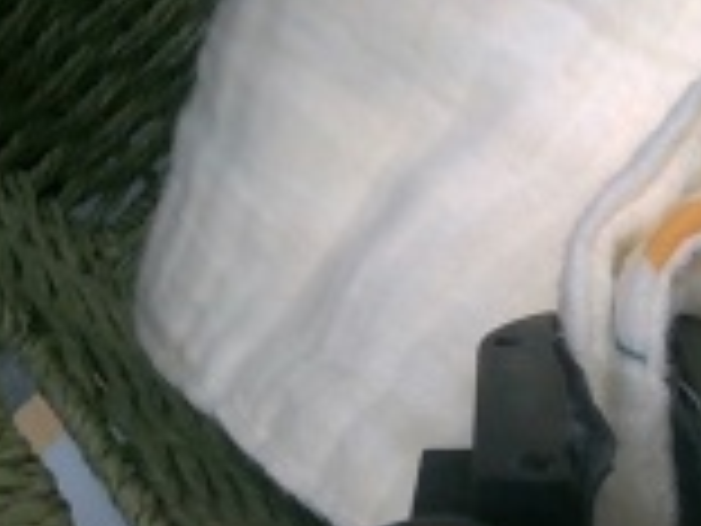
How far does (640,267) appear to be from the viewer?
0.098m

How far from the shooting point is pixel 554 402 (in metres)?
0.088

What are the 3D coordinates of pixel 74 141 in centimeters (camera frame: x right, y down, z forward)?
(-7.0, -3.1, 27.4)

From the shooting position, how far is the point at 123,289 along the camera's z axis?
0.851 ft

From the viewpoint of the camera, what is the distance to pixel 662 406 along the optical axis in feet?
0.292

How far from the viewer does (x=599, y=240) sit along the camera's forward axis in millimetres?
102

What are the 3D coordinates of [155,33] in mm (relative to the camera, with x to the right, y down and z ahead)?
(-49, -59, 271)

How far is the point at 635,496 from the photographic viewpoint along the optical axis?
0.087 m

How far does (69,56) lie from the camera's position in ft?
0.860

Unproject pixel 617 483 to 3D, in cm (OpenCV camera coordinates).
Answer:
(2.5, 2.1, 8.8)

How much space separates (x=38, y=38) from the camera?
256mm

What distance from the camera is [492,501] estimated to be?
0.077m
